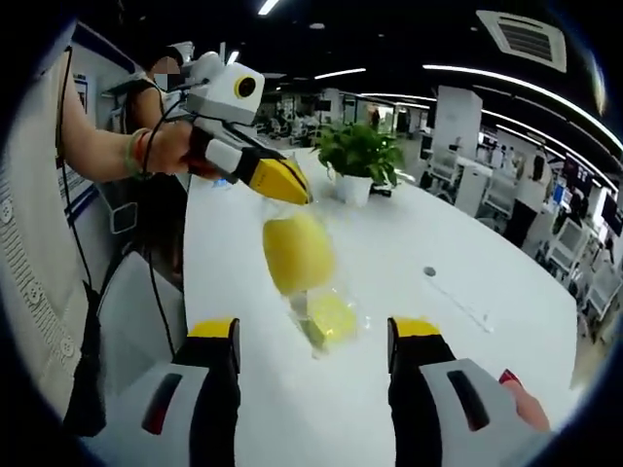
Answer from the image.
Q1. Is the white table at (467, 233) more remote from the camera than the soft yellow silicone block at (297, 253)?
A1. Yes.

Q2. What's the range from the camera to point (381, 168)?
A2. Roughly 0.704 metres.

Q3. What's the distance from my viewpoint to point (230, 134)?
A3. Roughly 0.170 metres.

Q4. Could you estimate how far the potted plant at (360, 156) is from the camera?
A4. Roughly 0.675 metres.

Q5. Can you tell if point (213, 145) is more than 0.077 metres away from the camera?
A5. Yes.

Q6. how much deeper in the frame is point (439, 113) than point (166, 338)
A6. Roughly 3.663 metres.

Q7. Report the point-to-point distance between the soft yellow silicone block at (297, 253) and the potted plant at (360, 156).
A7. Roughly 0.602 metres.

